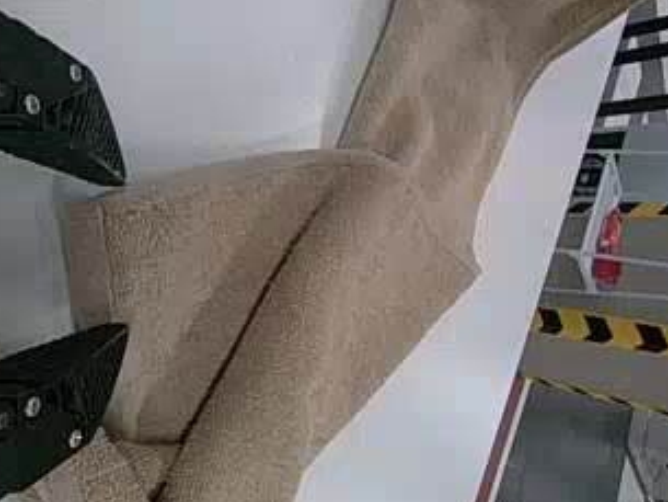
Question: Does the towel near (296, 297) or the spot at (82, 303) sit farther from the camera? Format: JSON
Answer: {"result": "towel near (296, 297)"}

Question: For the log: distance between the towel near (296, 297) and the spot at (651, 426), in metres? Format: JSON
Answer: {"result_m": 7.230}

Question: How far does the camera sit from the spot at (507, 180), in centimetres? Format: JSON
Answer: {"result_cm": 52.8}

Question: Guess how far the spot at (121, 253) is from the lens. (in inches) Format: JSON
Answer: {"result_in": 8.5}

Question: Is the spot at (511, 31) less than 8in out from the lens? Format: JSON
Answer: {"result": false}

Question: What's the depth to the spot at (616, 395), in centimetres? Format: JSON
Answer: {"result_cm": 252.3}

